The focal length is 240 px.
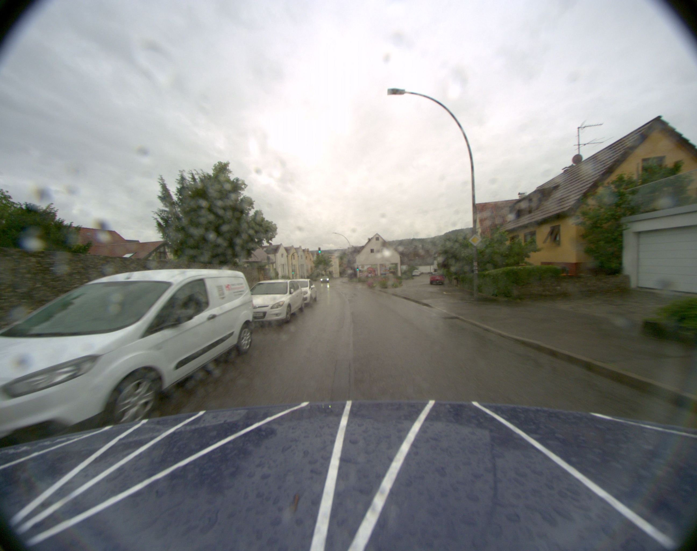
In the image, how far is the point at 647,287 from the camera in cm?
895

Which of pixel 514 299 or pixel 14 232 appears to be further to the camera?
pixel 14 232

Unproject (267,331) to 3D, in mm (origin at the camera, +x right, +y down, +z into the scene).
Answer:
(-2604, 1672, 7703)

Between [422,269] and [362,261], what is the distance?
3695 centimetres

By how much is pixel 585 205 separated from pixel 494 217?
1851cm

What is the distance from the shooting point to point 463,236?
2016cm

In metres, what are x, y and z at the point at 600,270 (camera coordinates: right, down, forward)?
(10.94, -0.34, 10.67)

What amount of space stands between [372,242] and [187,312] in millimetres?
46980

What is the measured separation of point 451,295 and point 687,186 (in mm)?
9629

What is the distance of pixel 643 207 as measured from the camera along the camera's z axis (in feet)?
30.7

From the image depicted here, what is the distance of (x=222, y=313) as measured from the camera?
14.2 ft

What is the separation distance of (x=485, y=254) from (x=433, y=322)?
7.98m

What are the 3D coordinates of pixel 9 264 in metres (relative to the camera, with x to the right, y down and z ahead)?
(-6.48, -0.26, 4.67)

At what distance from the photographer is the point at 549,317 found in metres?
7.59

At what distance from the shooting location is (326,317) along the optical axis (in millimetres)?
10071

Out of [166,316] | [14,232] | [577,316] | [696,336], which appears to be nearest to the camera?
[166,316]

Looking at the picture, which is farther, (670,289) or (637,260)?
(637,260)

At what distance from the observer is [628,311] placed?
7.09 m

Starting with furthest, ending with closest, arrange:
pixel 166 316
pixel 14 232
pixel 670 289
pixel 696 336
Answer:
pixel 14 232
pixel 670 289
pixel 696 336
pixel 166 316

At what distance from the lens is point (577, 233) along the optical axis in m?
11.6

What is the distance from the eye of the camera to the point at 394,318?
921 cm

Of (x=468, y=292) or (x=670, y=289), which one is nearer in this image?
(x=670, y=289)

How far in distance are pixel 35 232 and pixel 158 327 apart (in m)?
26.7
